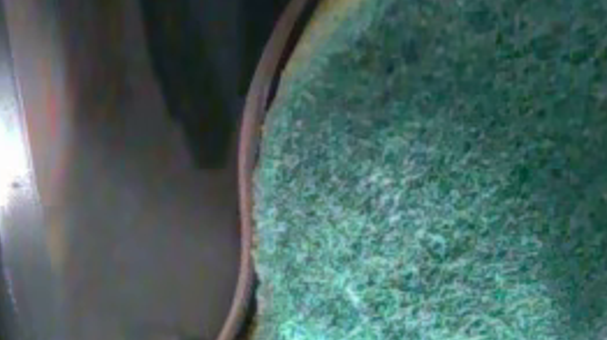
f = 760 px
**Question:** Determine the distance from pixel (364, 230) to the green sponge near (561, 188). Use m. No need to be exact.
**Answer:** Roughly 0.02 metres.

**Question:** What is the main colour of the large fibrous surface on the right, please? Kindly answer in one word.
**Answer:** Green

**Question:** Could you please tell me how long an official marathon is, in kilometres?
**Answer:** About 42.2 kilometres

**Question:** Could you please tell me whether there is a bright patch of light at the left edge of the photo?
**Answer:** Yes, there is.

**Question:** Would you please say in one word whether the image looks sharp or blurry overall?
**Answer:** Blurry

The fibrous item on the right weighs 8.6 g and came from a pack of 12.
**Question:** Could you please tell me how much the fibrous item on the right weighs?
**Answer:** The fibrous item weighs 8.6 g.

